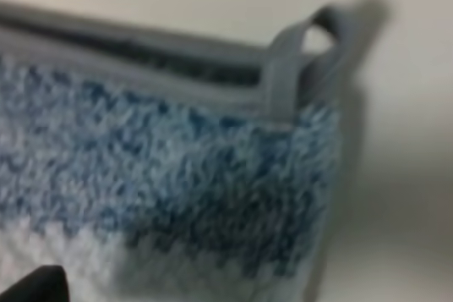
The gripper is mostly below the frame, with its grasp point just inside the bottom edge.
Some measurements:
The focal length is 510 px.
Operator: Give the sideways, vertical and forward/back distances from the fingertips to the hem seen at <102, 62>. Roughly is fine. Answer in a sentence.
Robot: The TCP reaches the hem seen at <102, 62> after a tool-frame translation of 4 centimeters left, 5 centimeters up and 3 centimeters forward.
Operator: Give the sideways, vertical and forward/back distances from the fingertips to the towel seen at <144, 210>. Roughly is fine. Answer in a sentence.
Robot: The TCP reaches the towel seen at <144, 210> after a tool-frame translation of 3 centimeters left, 1 centimeter up and 2 centimeters forward.
